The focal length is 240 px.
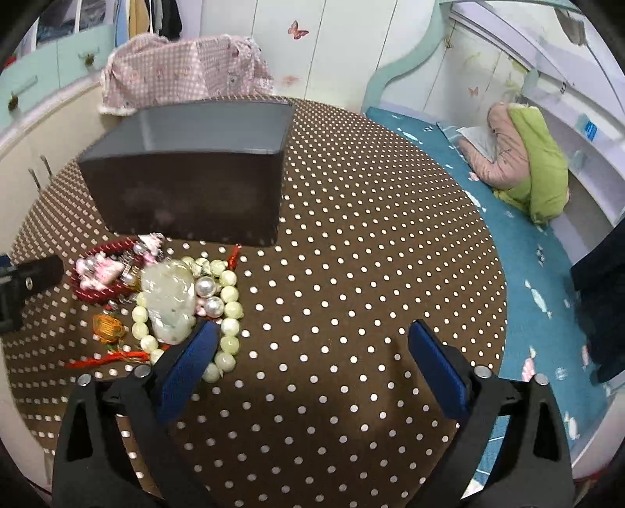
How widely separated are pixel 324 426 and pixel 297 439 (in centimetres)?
1.5

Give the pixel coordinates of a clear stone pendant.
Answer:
(170, 301)

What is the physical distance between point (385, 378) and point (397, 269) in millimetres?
78

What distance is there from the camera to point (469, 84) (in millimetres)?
1073

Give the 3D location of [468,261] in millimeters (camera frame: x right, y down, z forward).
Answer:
(138, 6, 180)

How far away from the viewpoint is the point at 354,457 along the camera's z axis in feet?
0.279

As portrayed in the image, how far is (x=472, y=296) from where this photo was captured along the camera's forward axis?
0.515 ft

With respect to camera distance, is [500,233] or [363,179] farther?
[500,233]

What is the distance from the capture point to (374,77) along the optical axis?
3.856 ft

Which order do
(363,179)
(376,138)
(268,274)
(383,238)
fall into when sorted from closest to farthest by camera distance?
1. (268,274)
2. (383,238)
3. (363,179)
4. (376,138)

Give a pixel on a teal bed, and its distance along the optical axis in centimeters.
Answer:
[508,219], 81.6 centimeters

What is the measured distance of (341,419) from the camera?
98 mm

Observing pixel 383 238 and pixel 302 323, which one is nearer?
pixel 302 323

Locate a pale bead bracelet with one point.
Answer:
[229,309]

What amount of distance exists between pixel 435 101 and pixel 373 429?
1.800 m

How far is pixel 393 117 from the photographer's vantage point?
127.6cm

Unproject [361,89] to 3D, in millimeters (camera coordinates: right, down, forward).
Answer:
(321, -1065, 1263)

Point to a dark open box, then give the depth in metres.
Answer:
[188, 172], 0.111 metres

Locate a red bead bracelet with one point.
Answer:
(92,294)

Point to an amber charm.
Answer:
(108,328)

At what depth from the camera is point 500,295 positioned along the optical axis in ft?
0.530

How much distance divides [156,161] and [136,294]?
8.0cm

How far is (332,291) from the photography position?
0.476 ft
